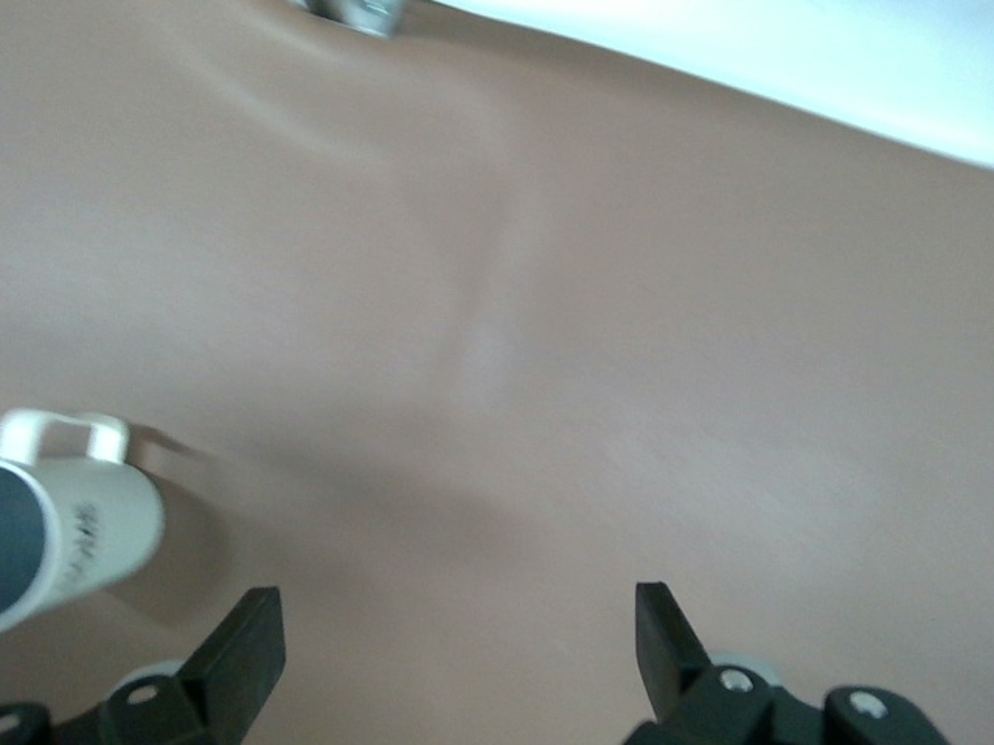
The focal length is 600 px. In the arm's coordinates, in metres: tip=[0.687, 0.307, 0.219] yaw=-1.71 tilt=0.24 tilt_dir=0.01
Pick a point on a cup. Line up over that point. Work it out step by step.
Cup: pixel (78, 520)
Going straight down, the gripper lands at: (493, 510)
Offset right in the image: about -0.208 m
Offset up in the image: about 0.005 m
Image right, in the arm's axes = (cos(yaw), sin(yaw)) = (cos(-1.71), sin(-1.71)) = (-0.139, -0.990)
Image up, in the arm's axes = (-sin(yaw), cos(yaw)) = (0.990, -0.139)
Move = offset right * image right + offset up * image up = -0.208 * (-0.139, -0.990) + 0.005 * (0.990, -0.139) = (0.034, 0.205) m
Target = tip + move = (0.687, 0.307) + (0.034, 0.205) = (0.721, 0.512) m
Length of the move = sqrt(0.034^2 + 0.205^2) = 0.208 m
Lined up to begin with (within 0.02 m)? 0.208 >= 0.02, so no
